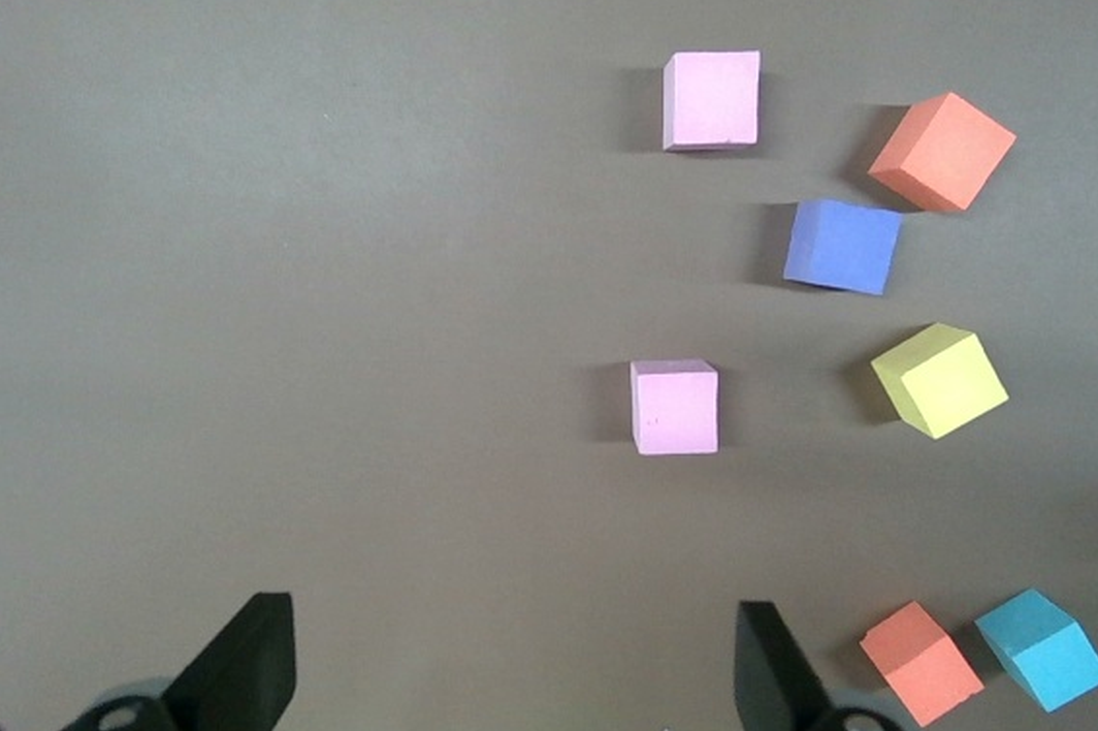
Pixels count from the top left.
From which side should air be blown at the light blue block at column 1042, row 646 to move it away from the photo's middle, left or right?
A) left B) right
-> A) left
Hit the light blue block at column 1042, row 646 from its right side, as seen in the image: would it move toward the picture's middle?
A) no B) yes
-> B) yes
